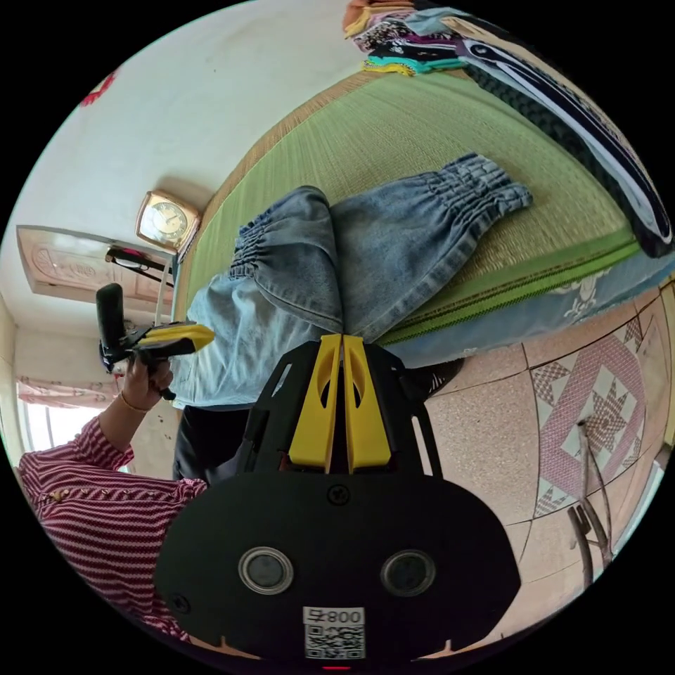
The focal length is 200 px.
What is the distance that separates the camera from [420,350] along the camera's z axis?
0.811 ft

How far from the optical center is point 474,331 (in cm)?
21.1

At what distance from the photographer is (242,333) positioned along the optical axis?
0.387 metres

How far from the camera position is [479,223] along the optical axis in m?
0.165

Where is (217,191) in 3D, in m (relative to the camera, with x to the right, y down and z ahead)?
(-0.762, -0.931, 0.862)

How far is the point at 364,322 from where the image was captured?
24.2 centimetres

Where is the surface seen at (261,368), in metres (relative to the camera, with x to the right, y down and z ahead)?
(-0.149, 0.047, 0.348)

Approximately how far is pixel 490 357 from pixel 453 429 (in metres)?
0.362

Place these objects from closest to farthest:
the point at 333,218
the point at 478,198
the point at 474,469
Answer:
1. the point at 478,198
2. the point at 333,218
3. the point at 474,469

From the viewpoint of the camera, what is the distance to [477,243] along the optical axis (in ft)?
0.570

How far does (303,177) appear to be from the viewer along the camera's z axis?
395mm

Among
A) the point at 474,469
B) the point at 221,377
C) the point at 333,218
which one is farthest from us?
the point at 474,469

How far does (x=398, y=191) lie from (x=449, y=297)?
166 mm

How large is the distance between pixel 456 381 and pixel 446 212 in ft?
2.581

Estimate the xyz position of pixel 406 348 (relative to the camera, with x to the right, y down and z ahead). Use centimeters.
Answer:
(8.3, 0.7, 24.2)

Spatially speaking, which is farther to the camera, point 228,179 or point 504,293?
point 228,179

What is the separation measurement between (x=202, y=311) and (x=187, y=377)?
0.301 m

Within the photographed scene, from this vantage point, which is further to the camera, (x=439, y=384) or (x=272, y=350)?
(x=439, y=384)

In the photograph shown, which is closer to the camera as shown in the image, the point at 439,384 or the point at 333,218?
the point at 333,218

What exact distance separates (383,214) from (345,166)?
216 millimetres

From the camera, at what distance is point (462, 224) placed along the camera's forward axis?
0.175 metres

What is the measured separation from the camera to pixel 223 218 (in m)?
0.675

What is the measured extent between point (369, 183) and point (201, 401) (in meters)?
0.722
